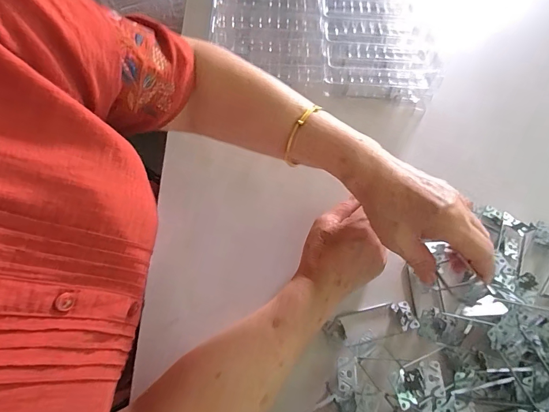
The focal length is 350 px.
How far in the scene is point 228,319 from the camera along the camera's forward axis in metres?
0.410

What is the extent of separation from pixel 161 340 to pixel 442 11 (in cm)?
123.6

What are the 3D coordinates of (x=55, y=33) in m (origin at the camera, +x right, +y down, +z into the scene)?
(-0.144, -0.114, 0.230)

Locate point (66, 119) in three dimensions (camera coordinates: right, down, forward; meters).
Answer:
(-0.141, -0.058, 0.237)

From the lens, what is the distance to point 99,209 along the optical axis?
259 millimetres

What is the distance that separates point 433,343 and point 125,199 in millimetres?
359

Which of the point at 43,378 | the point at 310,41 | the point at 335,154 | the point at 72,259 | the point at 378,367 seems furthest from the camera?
the point at 310,41

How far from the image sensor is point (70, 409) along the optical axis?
23.4 cm

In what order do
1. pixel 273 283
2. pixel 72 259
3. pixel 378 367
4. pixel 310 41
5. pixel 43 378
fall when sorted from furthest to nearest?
pixel 310 41
pixel 273 283
pixel 378 367
pixel 72 259
pixel 43 378

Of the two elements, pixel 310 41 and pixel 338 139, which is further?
pixel 310 41

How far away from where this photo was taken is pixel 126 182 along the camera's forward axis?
28.5 cm

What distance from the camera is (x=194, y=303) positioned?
1.361 feet

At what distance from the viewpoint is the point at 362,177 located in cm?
32.2

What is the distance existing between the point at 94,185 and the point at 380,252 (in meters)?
0.285

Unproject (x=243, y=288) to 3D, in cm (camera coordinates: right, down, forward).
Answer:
(-3.8, 10.1, 42.9)

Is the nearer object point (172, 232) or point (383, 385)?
point (383, 385)

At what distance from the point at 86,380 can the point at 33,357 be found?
0.043 metres

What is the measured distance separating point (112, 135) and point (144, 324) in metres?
0.223

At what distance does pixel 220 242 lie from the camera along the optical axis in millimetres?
451

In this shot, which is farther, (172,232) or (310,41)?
(310,41)

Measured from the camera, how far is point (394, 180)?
1.029 feet

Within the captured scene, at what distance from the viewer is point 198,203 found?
1.518 feet

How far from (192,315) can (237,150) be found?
8.63 inches
